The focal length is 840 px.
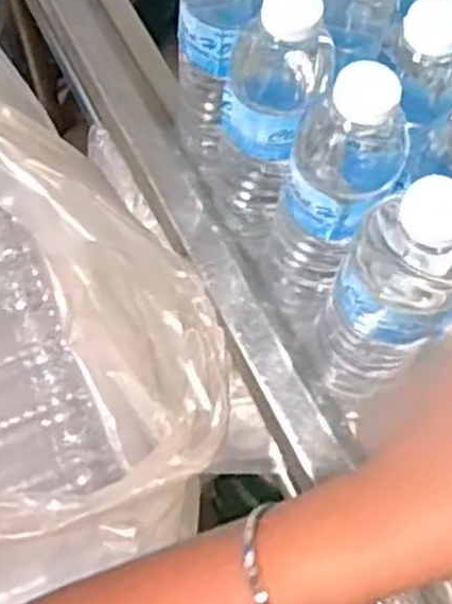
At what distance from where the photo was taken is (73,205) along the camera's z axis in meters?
0.568

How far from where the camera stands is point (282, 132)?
18.85 inches

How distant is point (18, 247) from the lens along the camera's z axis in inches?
32.97

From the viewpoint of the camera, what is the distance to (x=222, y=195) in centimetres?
60.3

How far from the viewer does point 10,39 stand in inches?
52.72

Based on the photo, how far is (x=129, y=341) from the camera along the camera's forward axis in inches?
25.83

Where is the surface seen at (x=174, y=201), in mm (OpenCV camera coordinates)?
(-37, -73, 596)

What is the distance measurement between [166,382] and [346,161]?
0.271m

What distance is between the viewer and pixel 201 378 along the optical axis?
0.590 m

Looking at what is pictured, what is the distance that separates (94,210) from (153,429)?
200 mm

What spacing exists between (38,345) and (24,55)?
742mm

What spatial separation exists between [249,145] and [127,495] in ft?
0.825

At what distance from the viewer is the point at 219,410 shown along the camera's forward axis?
1.918ft

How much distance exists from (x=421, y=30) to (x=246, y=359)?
0.775 feet

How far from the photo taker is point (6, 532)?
0.572 metres

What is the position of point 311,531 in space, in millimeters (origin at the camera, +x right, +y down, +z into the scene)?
(32, 86, 347)

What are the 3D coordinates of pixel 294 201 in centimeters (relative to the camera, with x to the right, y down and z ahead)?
(3.8, -5.7, 46.8)

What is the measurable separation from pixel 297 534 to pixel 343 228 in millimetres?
173
